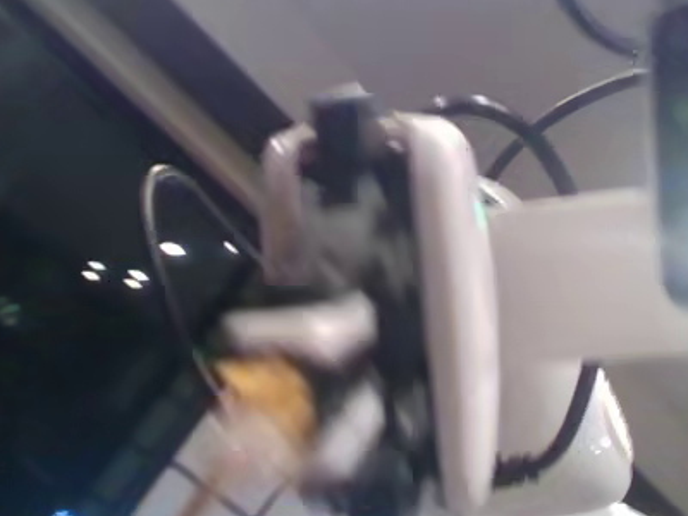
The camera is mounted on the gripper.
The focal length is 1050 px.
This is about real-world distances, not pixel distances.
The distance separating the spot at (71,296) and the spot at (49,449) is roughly 0.41 metres.
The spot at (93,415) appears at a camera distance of 2.77 metres.
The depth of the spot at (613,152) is 2.38 metres.
